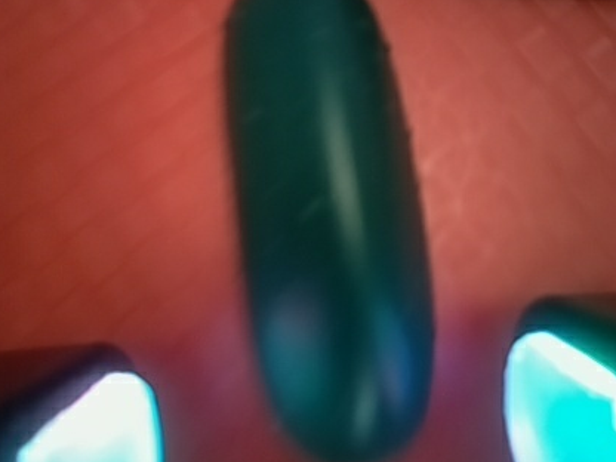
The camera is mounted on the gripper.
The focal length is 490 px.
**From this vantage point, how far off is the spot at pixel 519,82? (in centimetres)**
7.8

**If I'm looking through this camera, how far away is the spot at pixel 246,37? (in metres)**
0.069

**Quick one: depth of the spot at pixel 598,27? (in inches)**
3.1

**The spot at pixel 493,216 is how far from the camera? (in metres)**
0.077

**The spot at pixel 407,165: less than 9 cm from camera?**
yes

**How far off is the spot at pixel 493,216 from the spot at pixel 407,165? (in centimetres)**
2.0

